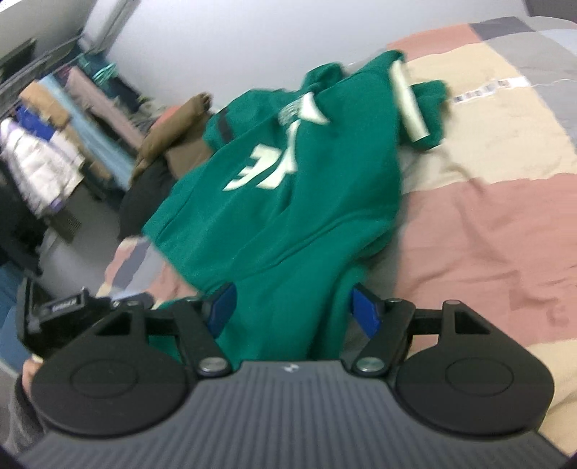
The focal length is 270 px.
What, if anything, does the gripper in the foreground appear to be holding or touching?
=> The gripper appears to be touching or holding the near end of a green piece of clothing.
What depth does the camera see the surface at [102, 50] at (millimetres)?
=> about 1531 millimeters
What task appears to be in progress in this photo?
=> Handling or folding a garment.
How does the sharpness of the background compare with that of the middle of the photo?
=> The background is blurrier.
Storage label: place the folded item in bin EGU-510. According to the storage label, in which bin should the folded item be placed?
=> The folded item should be placed in bin EGU-510.
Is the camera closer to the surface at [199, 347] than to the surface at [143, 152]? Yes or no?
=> yes
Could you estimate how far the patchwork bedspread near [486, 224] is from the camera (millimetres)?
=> about 224 millimeters
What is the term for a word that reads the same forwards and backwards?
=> Such a word is called a palindrome.
